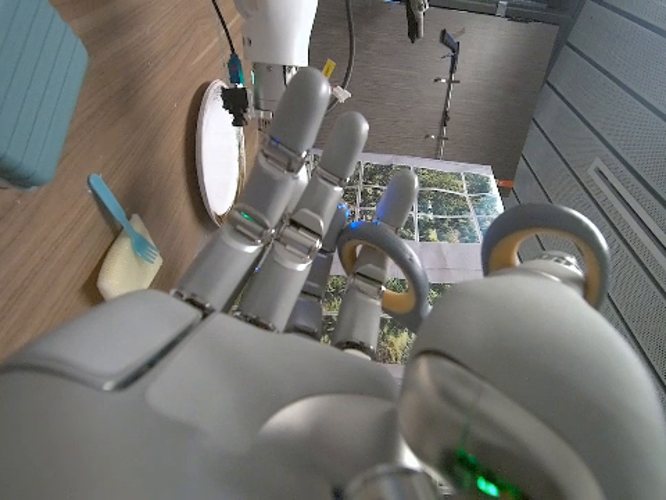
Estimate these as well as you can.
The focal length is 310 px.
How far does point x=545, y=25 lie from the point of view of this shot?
approximately 1.818 m
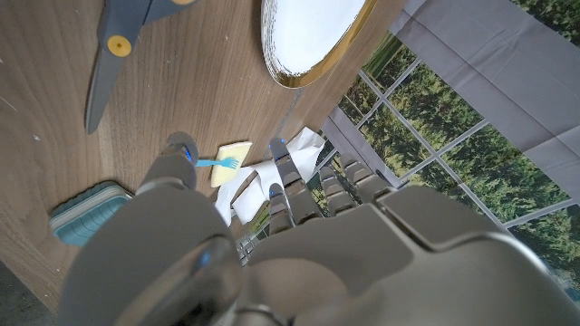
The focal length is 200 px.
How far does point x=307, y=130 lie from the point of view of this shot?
approximately 0.625 m
